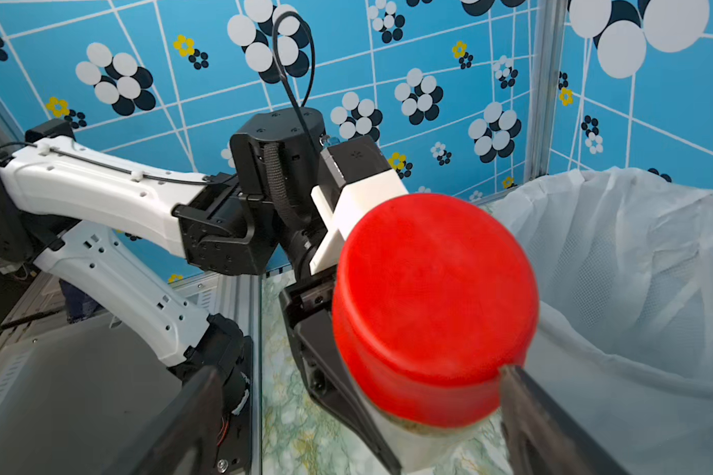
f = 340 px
Input: Please say whether the red lid lies to the right of the robot's hand.
Output: yes
Input: What distance is the red lid from the camera at in mm? Just the number.
Output: 102
